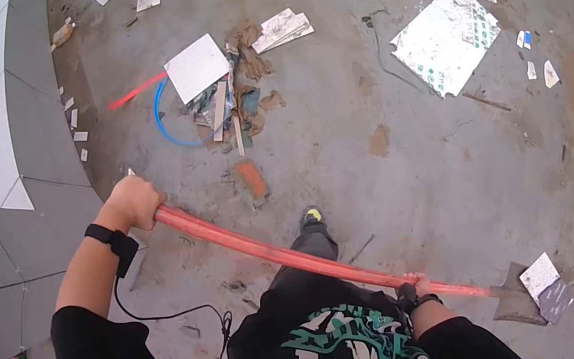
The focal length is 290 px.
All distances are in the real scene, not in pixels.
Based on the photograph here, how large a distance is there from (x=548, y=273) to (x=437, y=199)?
70.8cm

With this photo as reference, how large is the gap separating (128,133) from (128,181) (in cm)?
121.2

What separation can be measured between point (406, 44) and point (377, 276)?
1373 mm

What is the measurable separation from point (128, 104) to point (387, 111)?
1.425 meters

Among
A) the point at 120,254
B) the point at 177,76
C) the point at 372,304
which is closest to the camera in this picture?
the point at 120,254

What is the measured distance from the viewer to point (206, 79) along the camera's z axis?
138.4 centimetres

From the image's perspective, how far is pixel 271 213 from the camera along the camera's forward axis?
4.524 feet

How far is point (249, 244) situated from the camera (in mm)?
515

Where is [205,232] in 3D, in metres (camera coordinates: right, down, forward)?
(-0.144, 0.092, 0.494)

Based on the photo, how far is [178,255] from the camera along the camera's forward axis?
4.536 feet

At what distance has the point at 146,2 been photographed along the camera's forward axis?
1.507 meters

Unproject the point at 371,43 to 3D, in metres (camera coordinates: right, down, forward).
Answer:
(0.448, -0.757, 1.457)

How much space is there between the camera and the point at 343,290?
2.190 feet

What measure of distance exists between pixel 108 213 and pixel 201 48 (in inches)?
51.29

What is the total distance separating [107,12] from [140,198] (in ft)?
5.942

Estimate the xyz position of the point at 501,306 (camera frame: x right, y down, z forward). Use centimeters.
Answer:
(75.3, 50.5, 80.0)

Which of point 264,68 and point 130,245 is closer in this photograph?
point 130,245

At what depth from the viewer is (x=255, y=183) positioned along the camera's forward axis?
129.0 cm

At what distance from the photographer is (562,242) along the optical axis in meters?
1.330

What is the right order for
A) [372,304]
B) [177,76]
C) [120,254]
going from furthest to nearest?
[177,76] > [372,304] > [120,254]

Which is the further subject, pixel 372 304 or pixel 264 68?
pixel 264 68

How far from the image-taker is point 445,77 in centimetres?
140.7

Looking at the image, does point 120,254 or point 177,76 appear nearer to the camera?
point 120,254
